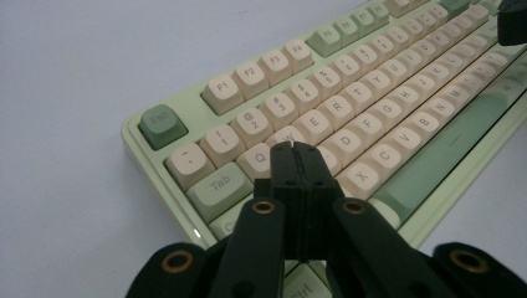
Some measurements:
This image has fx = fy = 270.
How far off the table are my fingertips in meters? The drop is 0.045 m.
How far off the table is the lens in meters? The camera is at 0.143 m.
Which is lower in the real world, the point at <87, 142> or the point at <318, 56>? It's the point at <87, 142>.
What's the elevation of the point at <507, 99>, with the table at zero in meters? Its height is 0.027 m.
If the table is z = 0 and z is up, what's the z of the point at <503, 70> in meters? It's 0.023 m up.
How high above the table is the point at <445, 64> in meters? It's 0.028 m up.
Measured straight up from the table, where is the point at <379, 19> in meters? Its height is 0.035 m.
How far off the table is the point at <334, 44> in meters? Its height is 0.035 m.
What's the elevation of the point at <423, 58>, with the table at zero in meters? Its height is 0.029 m.
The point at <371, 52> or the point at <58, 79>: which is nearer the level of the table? It's the point at <58, 79>.
